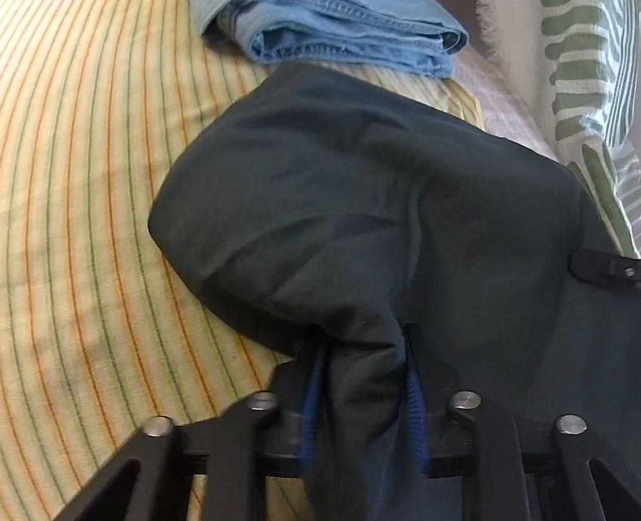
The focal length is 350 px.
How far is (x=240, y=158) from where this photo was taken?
0.117m

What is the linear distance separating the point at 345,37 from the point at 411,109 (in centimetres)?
8.0

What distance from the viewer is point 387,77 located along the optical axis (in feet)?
0.765

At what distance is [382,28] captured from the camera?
21.3cm

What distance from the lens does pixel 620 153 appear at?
56.7cm

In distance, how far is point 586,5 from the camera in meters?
0.284

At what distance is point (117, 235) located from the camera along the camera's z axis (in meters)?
0.116

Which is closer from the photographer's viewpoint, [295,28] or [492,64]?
[295,28]

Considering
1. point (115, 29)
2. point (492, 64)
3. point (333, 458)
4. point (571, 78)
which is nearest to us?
point (333, 458)

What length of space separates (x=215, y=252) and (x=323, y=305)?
0.039 metres

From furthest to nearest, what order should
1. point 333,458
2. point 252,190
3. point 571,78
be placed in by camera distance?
point 571,78, point 252,190, point 333,458

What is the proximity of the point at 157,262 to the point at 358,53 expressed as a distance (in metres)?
0.188

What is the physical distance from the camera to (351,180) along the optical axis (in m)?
0.131

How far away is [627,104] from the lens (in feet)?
1.696

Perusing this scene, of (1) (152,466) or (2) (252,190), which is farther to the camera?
(2) (252,190)

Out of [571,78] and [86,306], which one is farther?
[571,78]

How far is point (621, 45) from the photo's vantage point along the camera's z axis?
0.414 m

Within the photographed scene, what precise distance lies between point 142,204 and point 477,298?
0.458ft

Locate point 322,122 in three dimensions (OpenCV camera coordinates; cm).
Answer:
(0.0, -5.7, 13.7)

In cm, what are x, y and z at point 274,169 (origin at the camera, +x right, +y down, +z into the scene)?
(-1.7, -3.2, 12.0)

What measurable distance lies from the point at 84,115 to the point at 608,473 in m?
0.216

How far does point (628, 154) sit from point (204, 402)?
956 millimetres

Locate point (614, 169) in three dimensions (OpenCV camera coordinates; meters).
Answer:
(0.418, -0.126, 0.354)
